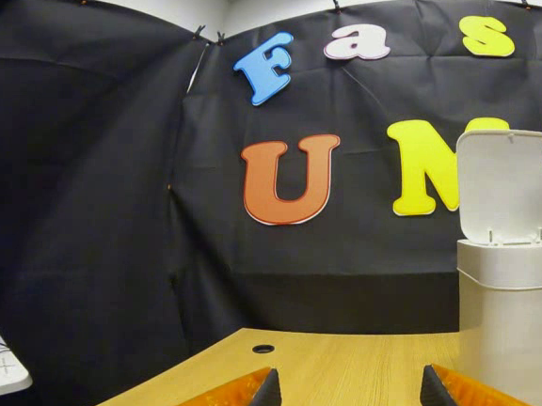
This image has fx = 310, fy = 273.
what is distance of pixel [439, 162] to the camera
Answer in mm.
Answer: It's roughly 662 mm from the lens.
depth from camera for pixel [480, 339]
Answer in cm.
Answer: It's about 20.0 cm away.
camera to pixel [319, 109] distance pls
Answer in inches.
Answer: Approximately 33.8 in.
